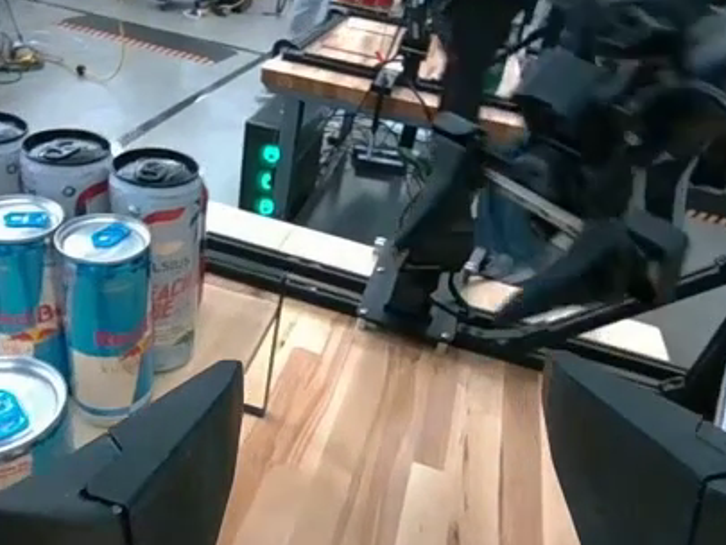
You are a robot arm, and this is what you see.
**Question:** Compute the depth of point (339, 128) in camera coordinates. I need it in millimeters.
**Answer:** 2884 mm

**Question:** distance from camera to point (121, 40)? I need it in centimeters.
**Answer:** 420.1 cm

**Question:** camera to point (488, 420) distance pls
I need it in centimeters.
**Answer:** 65.9 cm

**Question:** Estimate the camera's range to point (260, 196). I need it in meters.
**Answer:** 2.357 m

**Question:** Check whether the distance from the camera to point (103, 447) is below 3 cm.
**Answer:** no

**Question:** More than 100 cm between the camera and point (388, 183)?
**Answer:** yes

